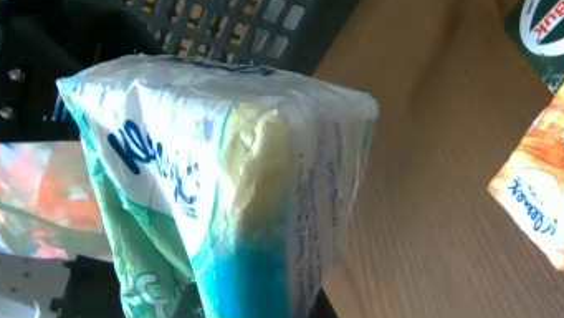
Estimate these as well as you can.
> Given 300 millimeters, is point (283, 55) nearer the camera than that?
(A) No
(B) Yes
(A) No
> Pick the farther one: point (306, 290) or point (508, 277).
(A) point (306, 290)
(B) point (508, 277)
(B) point (508, 277)
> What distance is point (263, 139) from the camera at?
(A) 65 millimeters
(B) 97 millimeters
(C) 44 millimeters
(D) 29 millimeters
(A) 65 millimeters
